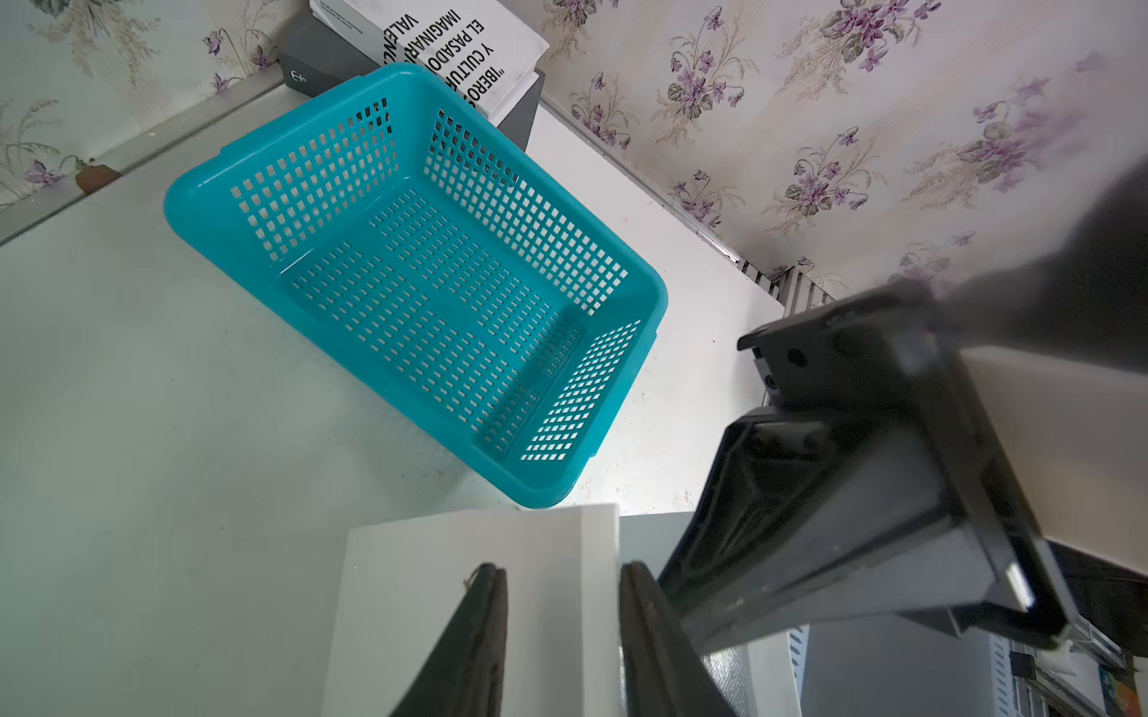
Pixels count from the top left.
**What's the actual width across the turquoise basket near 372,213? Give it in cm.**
The width of the turquoise basket near 372,213 is 35.7 centimetres.

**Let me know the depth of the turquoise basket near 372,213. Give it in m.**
The distance from the camera to the turquoise basket near 372,213 is 0.439 metres.

